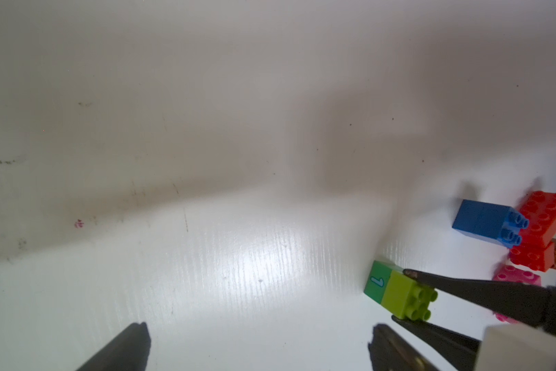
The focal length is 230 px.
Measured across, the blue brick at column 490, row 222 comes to 34 millimetres.
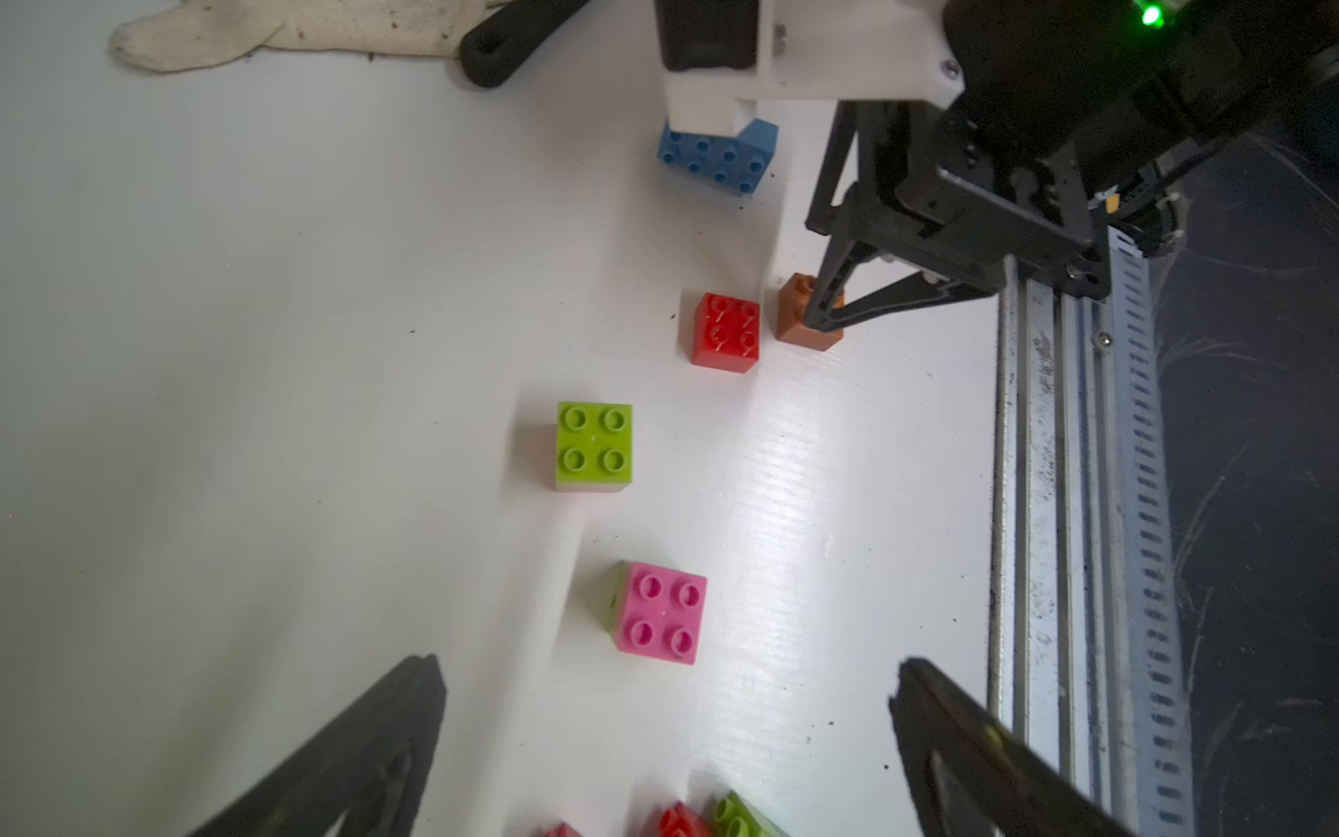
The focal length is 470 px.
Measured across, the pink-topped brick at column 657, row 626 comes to 34 millimetres.
